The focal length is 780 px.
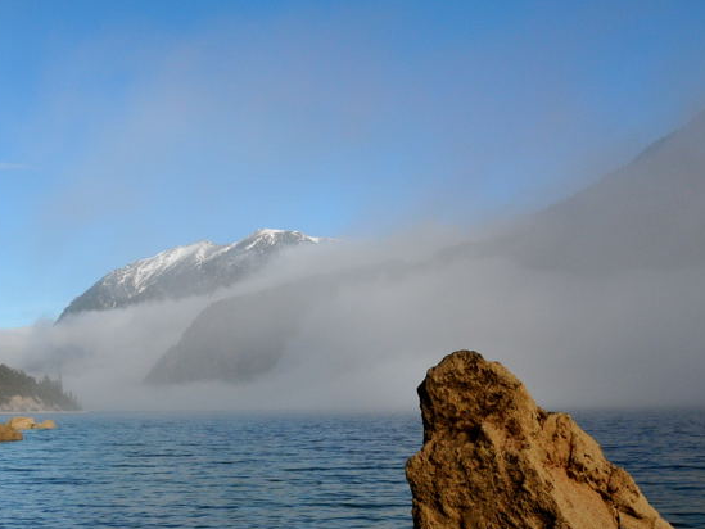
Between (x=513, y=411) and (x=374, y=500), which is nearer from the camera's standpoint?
(x=513, y=411)

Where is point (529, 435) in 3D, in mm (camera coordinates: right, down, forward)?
(3495, 3446, 15865)

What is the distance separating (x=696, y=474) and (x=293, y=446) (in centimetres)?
4243

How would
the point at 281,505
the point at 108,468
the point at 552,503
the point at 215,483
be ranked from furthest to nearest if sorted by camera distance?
the point at 108,468, the point at 215,483, the point at 281,505, the point at 552,503

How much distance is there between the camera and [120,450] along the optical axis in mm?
69547

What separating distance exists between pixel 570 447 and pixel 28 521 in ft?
60.5

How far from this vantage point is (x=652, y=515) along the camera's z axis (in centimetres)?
1633

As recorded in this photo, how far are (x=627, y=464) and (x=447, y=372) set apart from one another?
104ft

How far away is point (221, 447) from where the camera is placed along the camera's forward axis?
72.5m

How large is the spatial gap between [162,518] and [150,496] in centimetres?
684

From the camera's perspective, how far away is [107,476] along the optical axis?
42.0m

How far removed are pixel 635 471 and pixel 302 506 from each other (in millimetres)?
18648

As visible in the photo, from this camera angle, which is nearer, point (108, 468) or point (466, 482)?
point (466, 482)

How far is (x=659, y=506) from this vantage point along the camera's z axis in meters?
27.7

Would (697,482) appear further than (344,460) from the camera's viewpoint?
No

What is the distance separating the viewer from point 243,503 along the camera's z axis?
98.5 feet

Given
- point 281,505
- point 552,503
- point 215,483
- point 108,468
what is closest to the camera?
point 552,503

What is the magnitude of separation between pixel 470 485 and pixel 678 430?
74.4 m

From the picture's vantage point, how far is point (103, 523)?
25.1m

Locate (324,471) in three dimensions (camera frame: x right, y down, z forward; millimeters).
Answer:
(-1656, 11836, 43920)

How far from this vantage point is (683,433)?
76846mm

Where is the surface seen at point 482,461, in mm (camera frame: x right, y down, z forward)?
(2529, 3918, 15593)

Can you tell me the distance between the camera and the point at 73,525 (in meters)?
24.5
